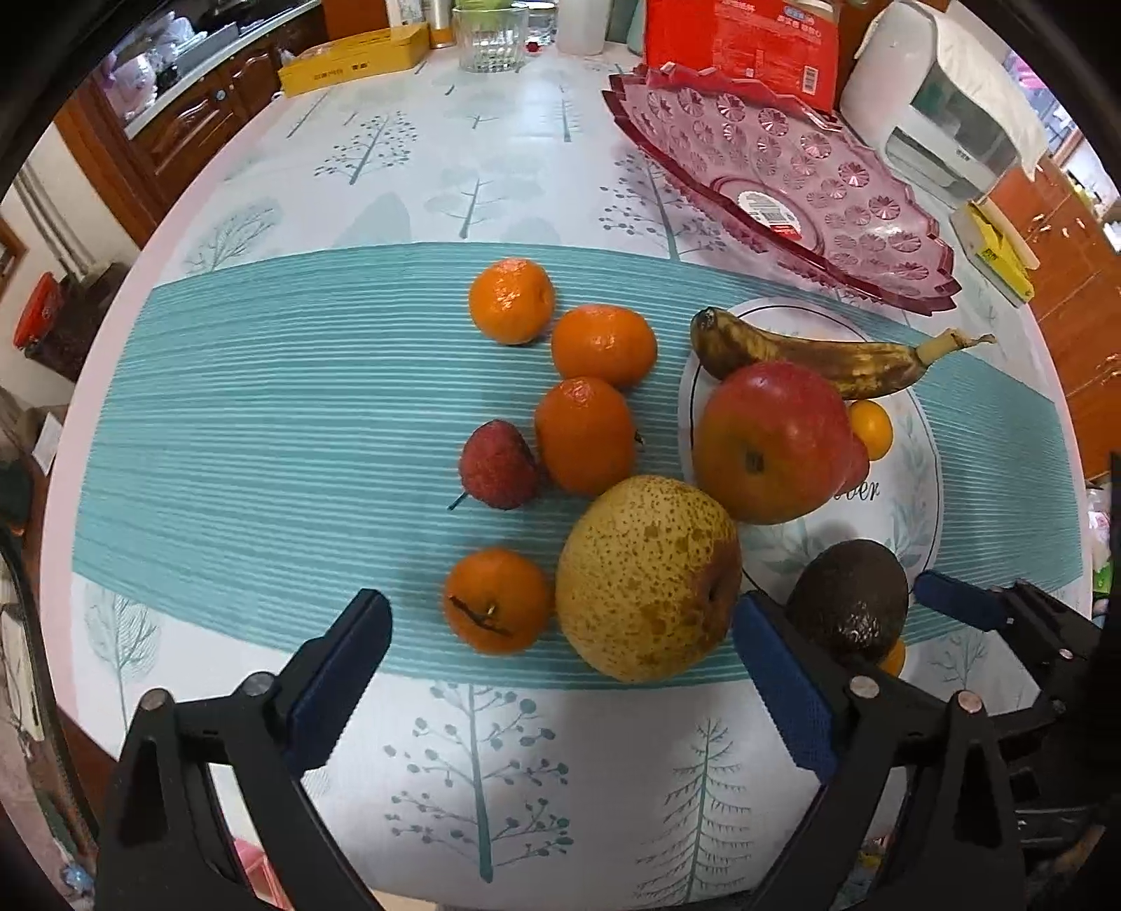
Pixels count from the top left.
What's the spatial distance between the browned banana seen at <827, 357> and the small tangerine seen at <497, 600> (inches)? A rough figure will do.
7
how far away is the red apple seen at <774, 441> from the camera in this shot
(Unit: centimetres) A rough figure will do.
14
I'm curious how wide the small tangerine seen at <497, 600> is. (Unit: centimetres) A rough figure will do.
4
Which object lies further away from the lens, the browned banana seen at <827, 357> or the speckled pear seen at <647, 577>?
browned banana
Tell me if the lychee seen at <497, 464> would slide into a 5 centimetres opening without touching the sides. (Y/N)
Y
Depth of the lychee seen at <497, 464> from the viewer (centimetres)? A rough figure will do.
16
